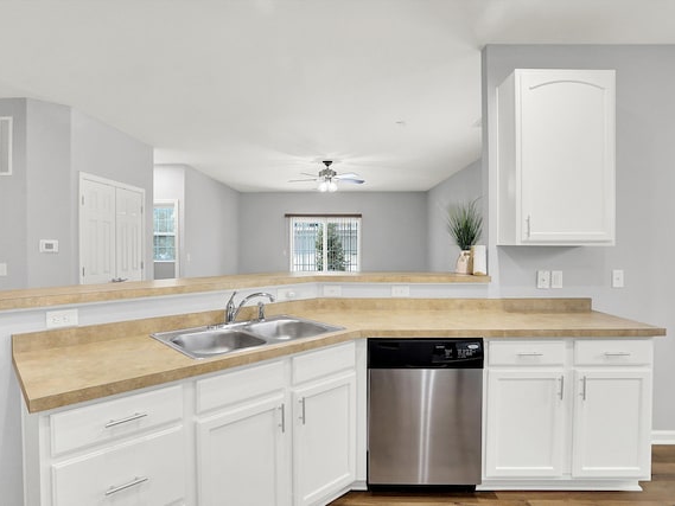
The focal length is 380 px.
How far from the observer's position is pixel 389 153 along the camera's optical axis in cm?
531

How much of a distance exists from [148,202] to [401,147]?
3360mm

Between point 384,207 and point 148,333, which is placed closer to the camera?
point 148,333

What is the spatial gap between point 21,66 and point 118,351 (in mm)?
2660

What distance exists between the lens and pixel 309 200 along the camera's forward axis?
28.4ft

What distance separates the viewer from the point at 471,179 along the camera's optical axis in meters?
6.02

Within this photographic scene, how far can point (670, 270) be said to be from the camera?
2.51 m

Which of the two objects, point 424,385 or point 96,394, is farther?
point 424,385

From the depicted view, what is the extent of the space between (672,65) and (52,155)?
5.00m

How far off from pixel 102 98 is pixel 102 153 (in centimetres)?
83

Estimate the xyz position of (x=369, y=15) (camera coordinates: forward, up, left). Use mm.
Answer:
(2199, 1370, -185)

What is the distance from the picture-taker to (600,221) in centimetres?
219

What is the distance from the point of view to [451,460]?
1.94m

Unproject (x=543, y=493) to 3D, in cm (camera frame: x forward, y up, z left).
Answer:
(202, -127, -109)

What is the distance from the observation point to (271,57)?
8.81ft

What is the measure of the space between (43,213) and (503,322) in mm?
3997

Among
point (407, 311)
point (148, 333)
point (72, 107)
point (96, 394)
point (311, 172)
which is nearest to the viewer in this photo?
point (96, 394)

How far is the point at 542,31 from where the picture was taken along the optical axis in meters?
2.34

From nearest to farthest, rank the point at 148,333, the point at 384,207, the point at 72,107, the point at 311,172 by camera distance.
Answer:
the point at 148,333, the point at 72,107, the point at 311,172, the point at 384,207

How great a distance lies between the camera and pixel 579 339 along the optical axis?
6.39 ft

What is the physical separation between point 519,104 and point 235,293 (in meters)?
1.94

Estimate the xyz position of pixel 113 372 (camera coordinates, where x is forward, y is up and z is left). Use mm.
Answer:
(1262, -399, 747)

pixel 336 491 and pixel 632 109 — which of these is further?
pixel 632 109
